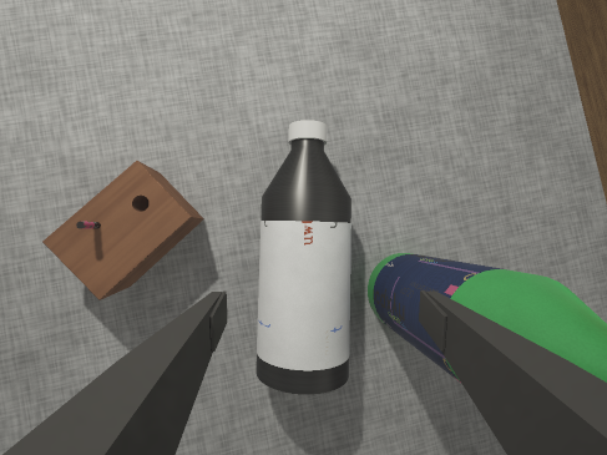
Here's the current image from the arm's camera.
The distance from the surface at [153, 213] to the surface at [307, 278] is 113 mm.
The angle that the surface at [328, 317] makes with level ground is 21°.
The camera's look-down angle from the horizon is 83°.
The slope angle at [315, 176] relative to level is 31°.
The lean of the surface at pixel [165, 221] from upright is 90°.
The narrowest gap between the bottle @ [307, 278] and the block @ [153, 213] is 48 mm.
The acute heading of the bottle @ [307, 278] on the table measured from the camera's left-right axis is 89°.
